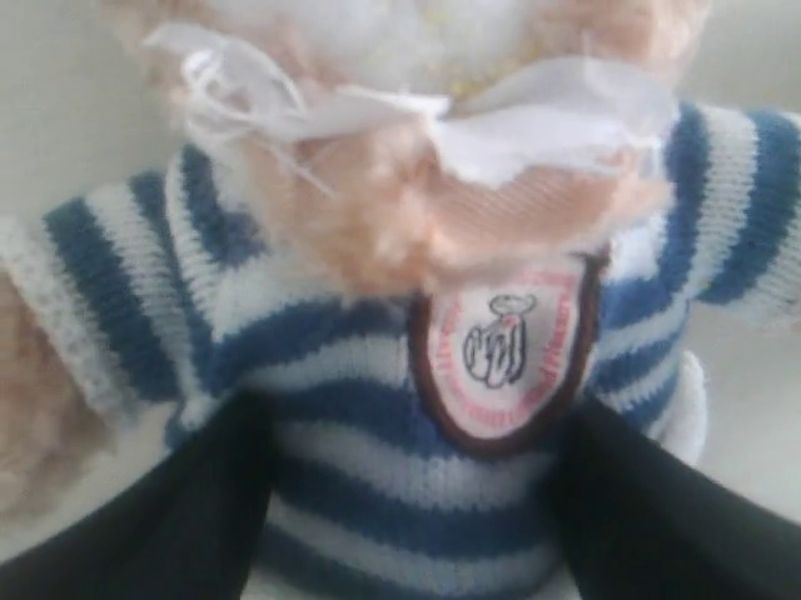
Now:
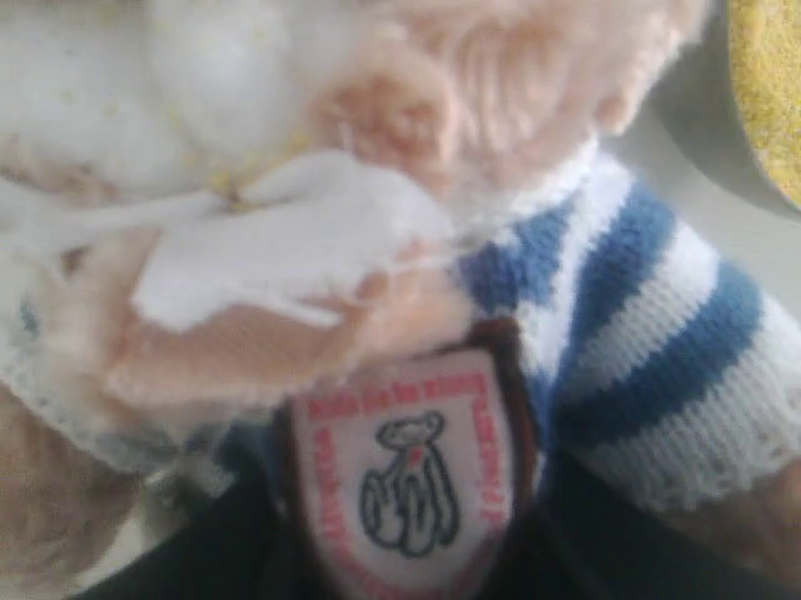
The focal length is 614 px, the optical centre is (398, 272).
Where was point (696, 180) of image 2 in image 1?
out of view
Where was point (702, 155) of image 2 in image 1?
out of view
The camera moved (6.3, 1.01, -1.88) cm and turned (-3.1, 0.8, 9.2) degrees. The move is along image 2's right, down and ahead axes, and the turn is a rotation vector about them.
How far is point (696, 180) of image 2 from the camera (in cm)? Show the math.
Same point in image 1: out of view, so can't triangulate
Estimated depth: about 25.9 cm
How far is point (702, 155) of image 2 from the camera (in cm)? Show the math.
Same point in image 1: out of view, so can't triangulate
Estimated depth: about 23.6 cm
